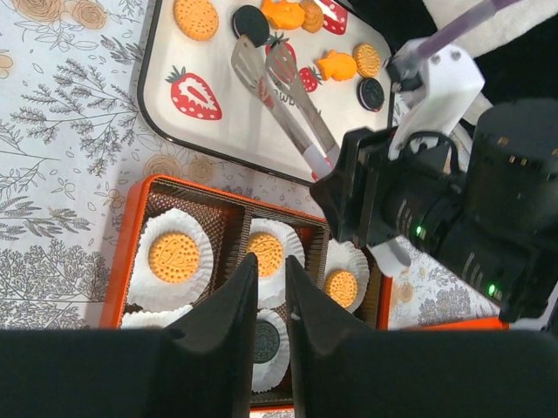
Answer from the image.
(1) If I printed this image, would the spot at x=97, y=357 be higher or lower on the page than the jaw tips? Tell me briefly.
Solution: In the image, the spot at x=97, y=357 appears lower than the jaw tips.
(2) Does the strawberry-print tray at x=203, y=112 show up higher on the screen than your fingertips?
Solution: Yes.
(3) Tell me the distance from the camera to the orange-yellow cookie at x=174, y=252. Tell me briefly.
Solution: 0.362 m or so.
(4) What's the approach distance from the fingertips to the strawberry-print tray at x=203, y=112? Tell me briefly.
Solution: It's 0.257 m.
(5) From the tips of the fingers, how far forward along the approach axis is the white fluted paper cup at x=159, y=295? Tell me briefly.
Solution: 0.086 m in the pointing direction.
